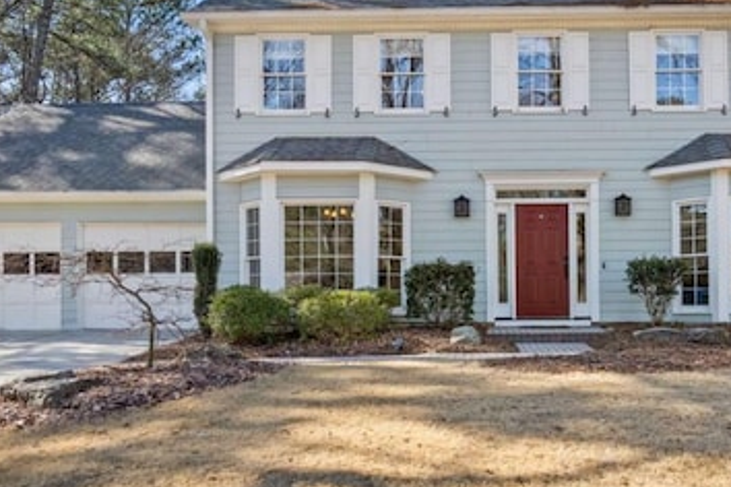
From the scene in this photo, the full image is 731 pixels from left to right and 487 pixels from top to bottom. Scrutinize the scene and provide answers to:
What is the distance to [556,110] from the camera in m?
12.1

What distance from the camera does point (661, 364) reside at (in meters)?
8.07

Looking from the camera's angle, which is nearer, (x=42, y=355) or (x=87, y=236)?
(x=42, y=355)

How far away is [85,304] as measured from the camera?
573 inches

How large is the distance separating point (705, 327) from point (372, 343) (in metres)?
4.91

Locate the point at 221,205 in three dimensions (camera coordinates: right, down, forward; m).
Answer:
(-2.30, -0.65, 13.05)

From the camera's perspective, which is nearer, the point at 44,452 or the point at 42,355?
the point at 44,452

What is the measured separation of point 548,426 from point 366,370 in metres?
2.88

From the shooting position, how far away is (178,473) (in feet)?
16.9

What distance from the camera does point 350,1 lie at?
12.8 metres

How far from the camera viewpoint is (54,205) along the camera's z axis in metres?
14.5

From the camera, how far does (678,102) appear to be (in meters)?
11.8

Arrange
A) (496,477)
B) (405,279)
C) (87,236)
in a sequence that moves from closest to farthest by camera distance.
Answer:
(496,477)
(405,279)
(87,236)

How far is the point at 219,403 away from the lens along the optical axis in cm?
692

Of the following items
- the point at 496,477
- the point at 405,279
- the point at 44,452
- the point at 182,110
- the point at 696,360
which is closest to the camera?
the point at 496,477

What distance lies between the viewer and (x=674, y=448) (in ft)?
16.6

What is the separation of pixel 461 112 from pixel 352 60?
201cm

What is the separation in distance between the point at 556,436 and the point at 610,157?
753cm

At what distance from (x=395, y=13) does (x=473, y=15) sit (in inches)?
50.1

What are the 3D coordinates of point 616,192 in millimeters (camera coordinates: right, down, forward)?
(4048, -806, 11947)

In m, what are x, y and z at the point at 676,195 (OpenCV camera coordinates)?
(4.95, -0.76, 11.67)

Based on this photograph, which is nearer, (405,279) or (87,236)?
(405,279)

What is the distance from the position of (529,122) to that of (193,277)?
6.48 meters
